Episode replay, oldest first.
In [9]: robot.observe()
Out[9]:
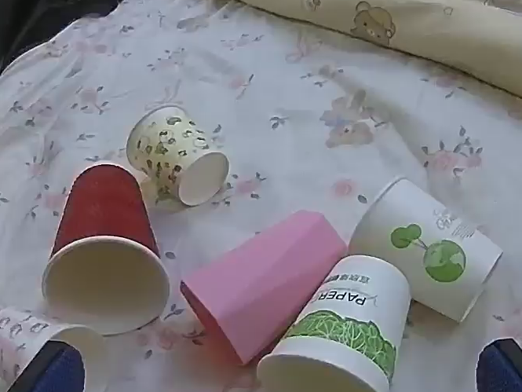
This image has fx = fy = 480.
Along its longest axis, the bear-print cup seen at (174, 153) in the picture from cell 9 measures 9.1 cm.
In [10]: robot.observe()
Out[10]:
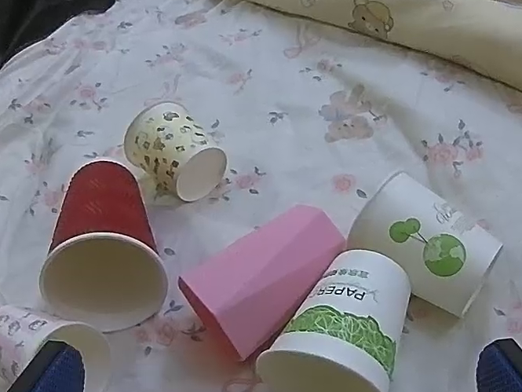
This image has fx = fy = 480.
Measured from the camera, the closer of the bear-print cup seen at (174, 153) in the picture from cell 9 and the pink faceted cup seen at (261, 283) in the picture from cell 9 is the pink faceted cup.
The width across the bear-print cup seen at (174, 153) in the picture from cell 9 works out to 6.2 cm.
